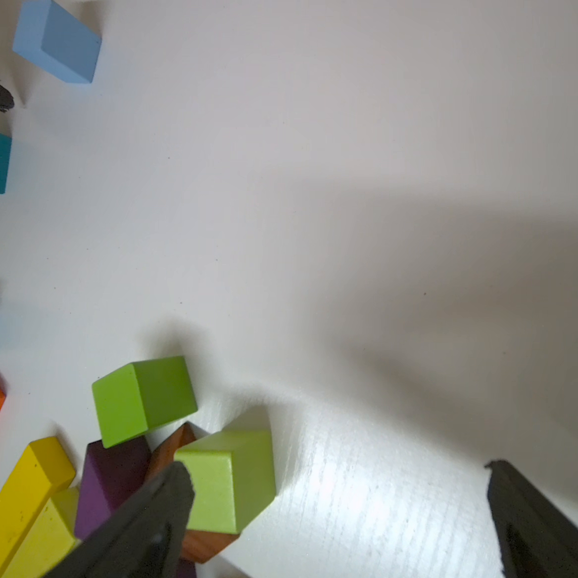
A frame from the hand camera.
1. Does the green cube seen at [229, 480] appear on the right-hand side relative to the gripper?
no
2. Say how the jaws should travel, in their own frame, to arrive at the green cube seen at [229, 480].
1.6 inches left, 1.3 inches down, 1.0 inches forward
